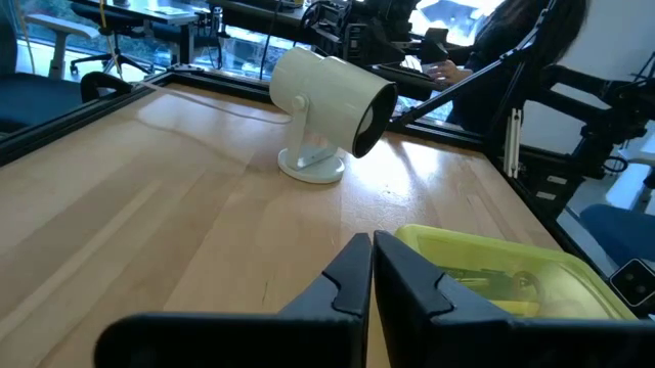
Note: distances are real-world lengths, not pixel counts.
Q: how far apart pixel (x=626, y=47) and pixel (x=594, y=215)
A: 239cm.
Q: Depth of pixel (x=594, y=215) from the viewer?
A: 143cm.
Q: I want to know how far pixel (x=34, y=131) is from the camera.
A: 41cm.
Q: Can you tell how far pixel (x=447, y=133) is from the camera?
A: 78cm.
